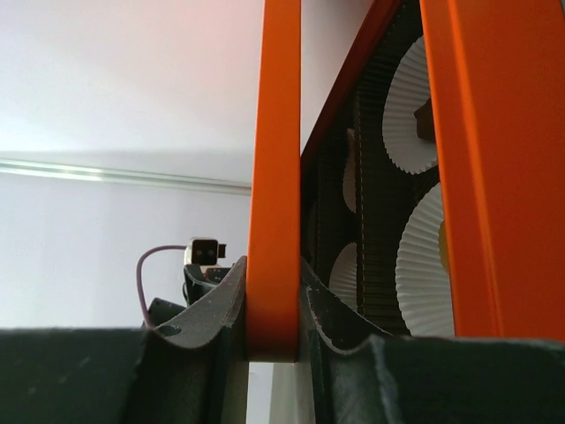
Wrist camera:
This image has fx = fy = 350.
depth reading for point (503,224): 0.105 m
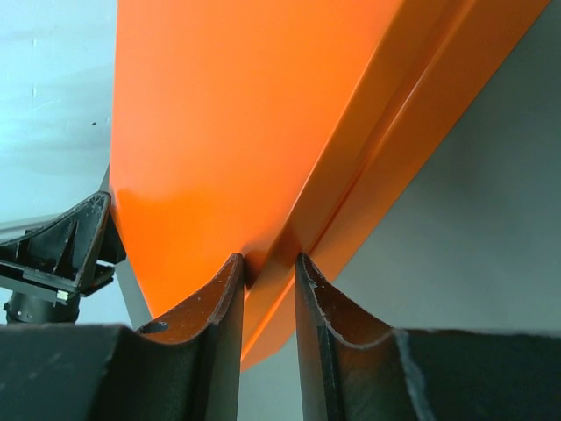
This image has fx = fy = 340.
depth reading for point (199,407): 0.062 m
